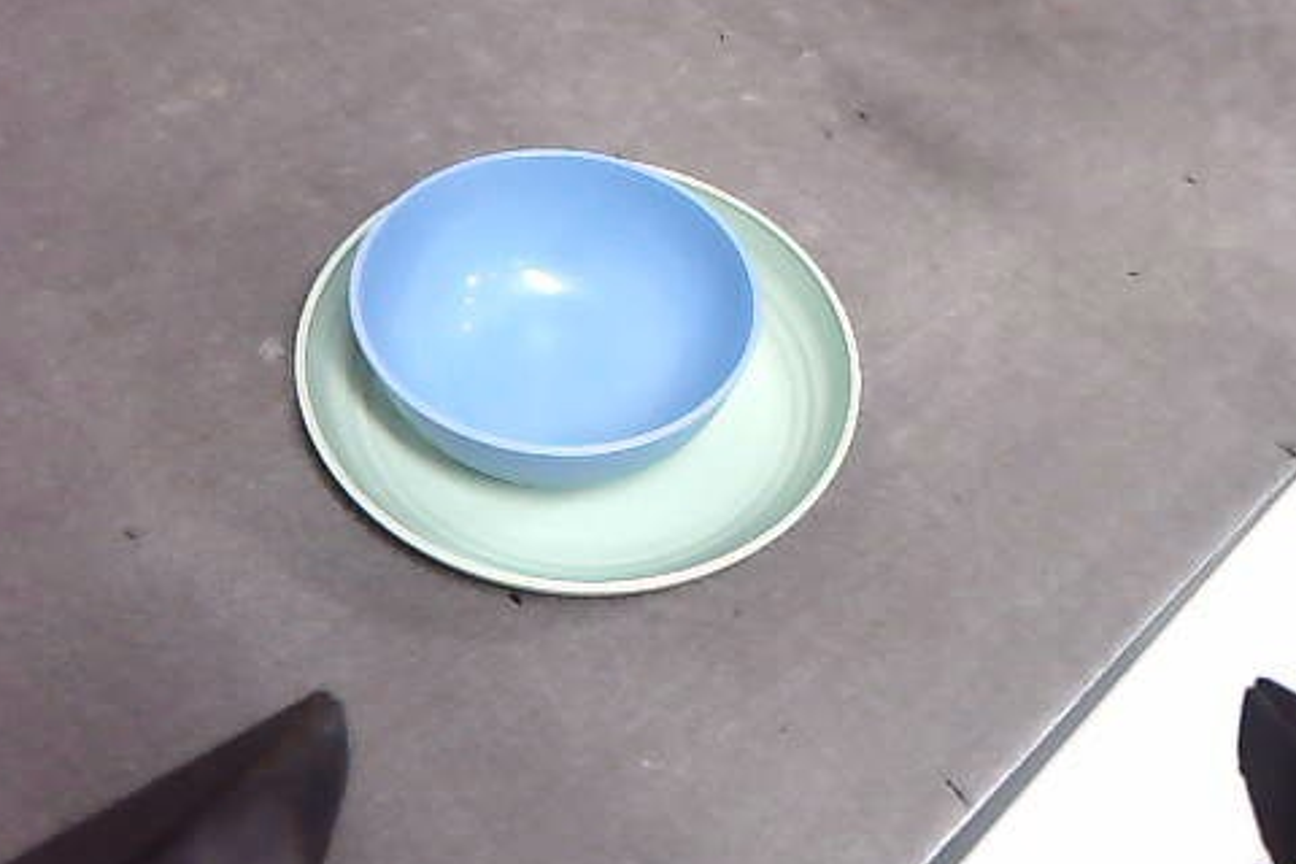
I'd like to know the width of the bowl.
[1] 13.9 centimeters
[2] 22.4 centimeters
[1] 13.9 centimeters

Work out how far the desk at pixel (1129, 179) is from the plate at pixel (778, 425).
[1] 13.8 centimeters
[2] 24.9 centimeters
[2] 24.9 centimeters

